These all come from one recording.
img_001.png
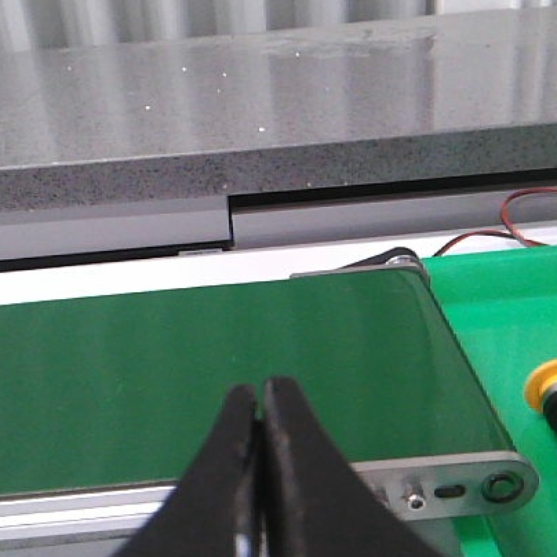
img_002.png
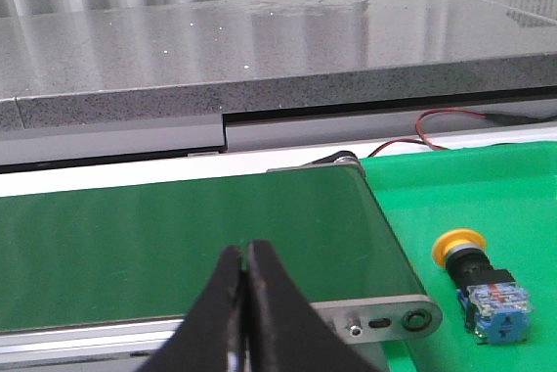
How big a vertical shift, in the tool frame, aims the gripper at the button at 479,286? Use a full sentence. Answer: On the wrist cam picture, the button at 479,286 is away from where the fingers aim, vertically, by 9.8 centimeters down.
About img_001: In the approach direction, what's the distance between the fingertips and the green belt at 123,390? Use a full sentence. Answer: The gripper's remaining advance to be level with the green belt at 123,390 is 14.6 centimeters.
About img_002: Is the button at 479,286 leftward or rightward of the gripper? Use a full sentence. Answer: To reach the button at 479,286, the hand has to go right.
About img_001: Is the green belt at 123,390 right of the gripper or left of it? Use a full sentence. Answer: To center on the green belt at 123,390, the arm must translate left.
